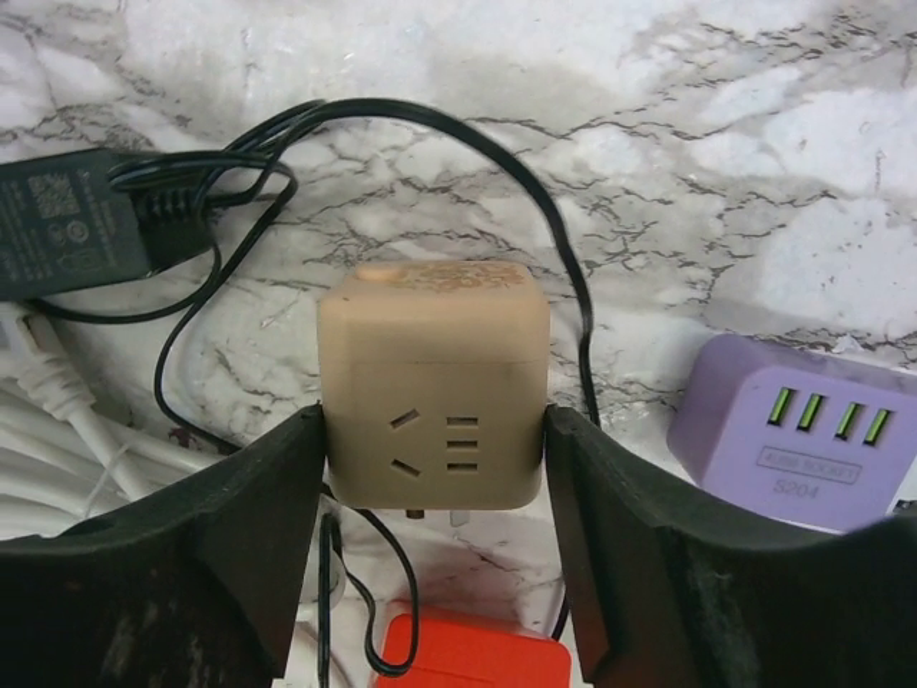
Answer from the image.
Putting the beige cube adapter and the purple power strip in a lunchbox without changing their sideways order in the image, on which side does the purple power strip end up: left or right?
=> right
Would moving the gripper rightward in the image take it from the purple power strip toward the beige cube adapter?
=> no
